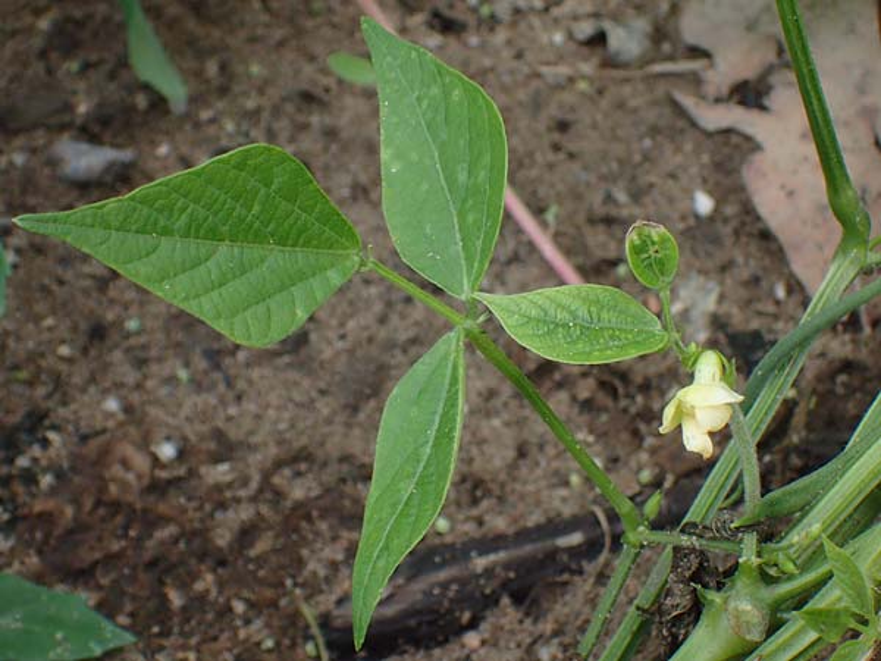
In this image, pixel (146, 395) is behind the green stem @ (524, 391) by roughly 11.2 cm.
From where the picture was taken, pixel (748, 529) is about 28.2 cm away.
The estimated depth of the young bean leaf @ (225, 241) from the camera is 26.6 cm.
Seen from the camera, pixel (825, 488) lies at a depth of 28.2 cm.
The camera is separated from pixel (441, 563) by 36.7 cm.
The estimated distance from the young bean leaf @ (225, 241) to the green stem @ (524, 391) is 5.2 cm.
